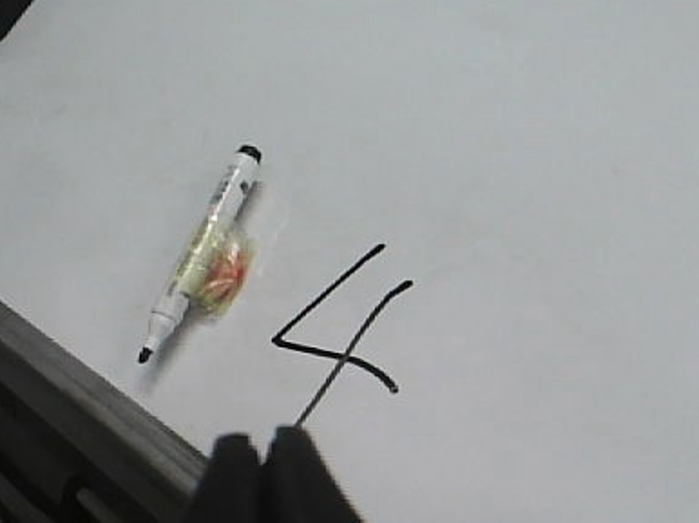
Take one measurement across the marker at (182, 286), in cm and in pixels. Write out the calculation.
True size: about 12.7 cm
Edge pixels: (142, 362), (255, 149)
Size in the image = sqrt((255 - 142)^2 + (362 - 149)^2) = 241 px
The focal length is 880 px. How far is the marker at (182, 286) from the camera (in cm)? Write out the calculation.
Distance from the camera = focal length * true size / size in the image = 880 * 12.7 / 241 = 46.4 cm
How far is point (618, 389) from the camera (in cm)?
33.7
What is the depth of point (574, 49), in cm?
43.5
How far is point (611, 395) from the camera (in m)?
0.34
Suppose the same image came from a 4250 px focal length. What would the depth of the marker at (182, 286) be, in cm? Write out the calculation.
Distance from the camera = focal length * true size / size in the image = 4250 * 12.7 / 241 = 224.0 cm
